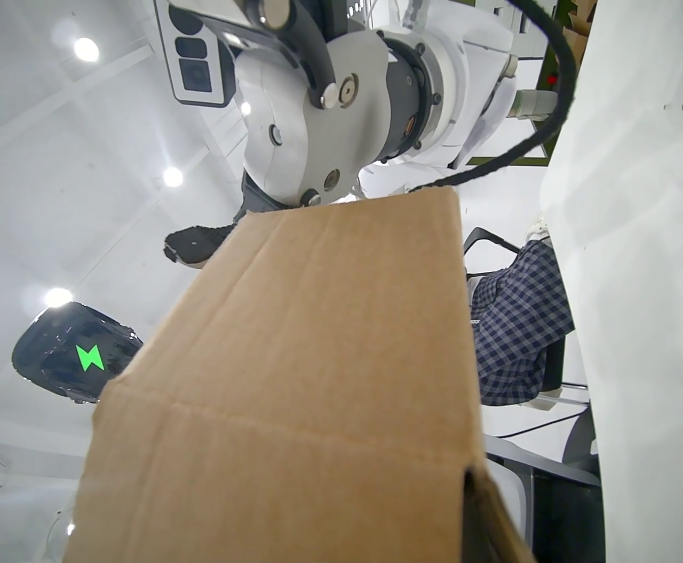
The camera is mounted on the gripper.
What is the Euclidean distance between the point at (137, 172) and the point at (296, 152)?
(A) 465.1 cm
(B) 324.1 cm
(C) 667.4 cm
A
How far off is the point at (128, 186) from whoever took this picture?
(A) 168.4 cm
(B) 348.4 cm
B
Which lies at a shorter distance from the camera: the point at (296, 152) or the point at (576, 171)?
(A) the point at (296, 152)
(B) the point at (576, 171)
A
Tell me the distance from the camera to the point at (137, 172).
(A) 352.4 cm
(B) 204.3 cm
(C) 118.5 cm
(D) 68.7 cm
A
Please estimate how far the point at (518, 152) lies from the point at (492, 112).
(A) 17.0 cm
(B) 8.4 cm
(C) 11.9 cm
C
Could you estimate how far the point at (486, 51) is from the camera?
(A) 30.4 cm
(B) 7.2 cm
(C) 14.8 cm
C
